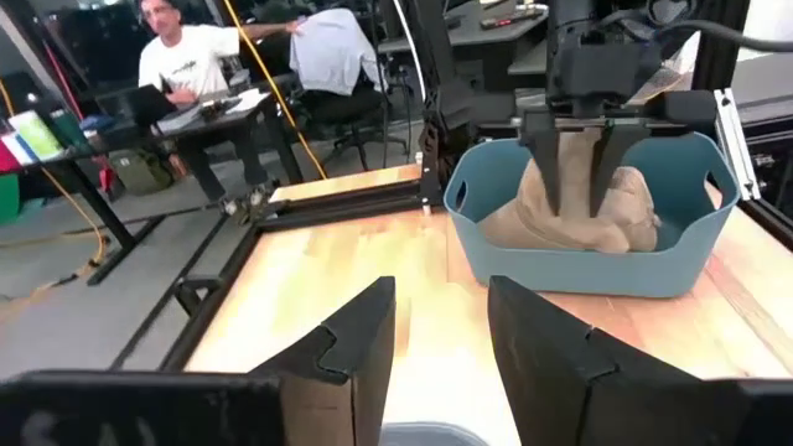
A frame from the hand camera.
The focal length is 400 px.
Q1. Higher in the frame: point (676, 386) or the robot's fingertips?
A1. In the frame, the robot's fingertips appear higher than point (676, 386).

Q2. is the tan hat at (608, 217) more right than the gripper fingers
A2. Yes

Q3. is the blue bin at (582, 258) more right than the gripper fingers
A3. Yes

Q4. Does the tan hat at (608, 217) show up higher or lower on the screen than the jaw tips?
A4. In the camera image, the tan hat at (608, 217) appears higher than the jaw tips.

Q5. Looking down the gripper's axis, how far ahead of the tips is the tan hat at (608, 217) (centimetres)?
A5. 26.7 cm ahead.

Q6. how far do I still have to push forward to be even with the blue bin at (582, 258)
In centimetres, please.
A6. The blue bin at (582, 258): 27.2 cm.

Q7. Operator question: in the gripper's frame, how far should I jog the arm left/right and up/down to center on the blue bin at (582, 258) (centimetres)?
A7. The gripper should go 17.3 cm right and 11.2 cm down.

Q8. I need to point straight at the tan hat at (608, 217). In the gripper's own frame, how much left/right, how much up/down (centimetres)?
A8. The alignment correction needed for the tan hat at (608, 217) in the gripper's own frame is 18.9 cm right and 6.6 cm down.

